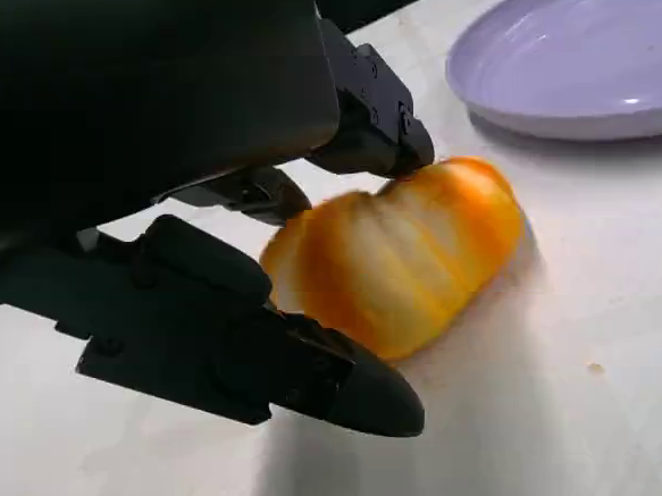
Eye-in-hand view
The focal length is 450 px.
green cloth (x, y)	Green cloth not found
